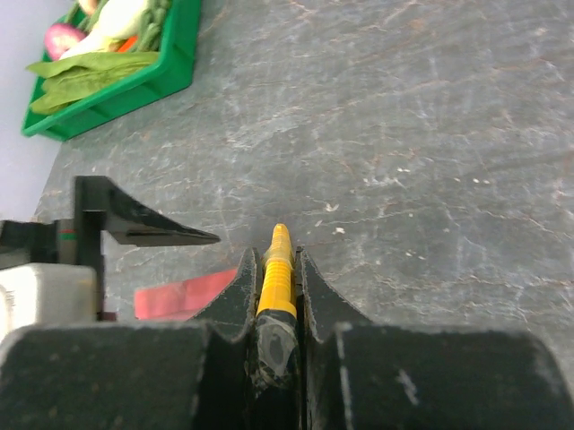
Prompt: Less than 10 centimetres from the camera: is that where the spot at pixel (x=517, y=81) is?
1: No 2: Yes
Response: 1

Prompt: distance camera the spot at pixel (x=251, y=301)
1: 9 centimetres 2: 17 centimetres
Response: 1

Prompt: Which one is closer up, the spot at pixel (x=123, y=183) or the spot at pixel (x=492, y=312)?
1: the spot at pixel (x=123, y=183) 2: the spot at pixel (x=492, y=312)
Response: 2

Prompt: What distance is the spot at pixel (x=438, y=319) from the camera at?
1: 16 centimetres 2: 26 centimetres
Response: 2

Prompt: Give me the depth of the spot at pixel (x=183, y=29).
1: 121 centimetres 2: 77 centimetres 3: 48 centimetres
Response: 3

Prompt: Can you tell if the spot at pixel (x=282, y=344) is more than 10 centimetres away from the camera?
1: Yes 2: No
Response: 2

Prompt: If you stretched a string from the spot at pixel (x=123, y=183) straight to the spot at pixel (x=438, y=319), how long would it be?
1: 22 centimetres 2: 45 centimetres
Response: 2

